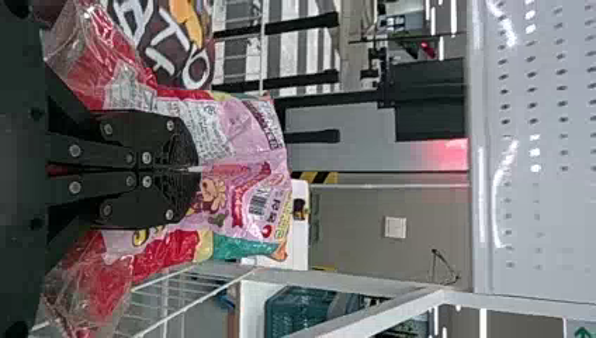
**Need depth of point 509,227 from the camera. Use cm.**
Looks like 30.1 centimetres.

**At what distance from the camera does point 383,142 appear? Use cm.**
195.6 centimetres or so.

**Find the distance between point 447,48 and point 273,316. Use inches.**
Approximately 273.5 inches.

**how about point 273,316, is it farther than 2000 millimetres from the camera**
Nope.

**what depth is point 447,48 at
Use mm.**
It's about 6352 millimetres away.

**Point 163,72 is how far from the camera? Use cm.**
The camera is 29.7 centimetres from point 163,72.

